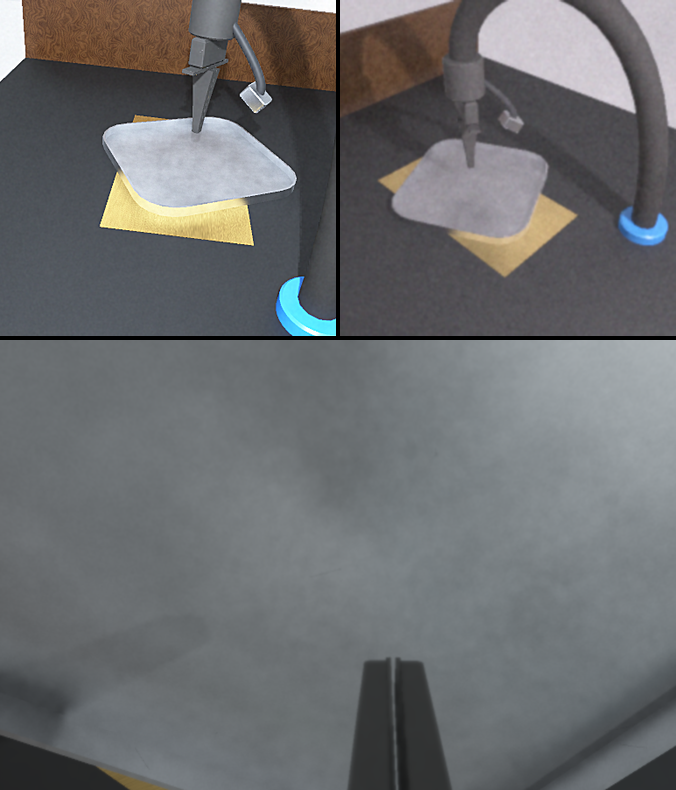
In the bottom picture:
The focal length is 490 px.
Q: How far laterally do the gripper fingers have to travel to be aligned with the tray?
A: 1.0 cm left
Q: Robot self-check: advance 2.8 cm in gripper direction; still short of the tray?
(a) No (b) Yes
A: b
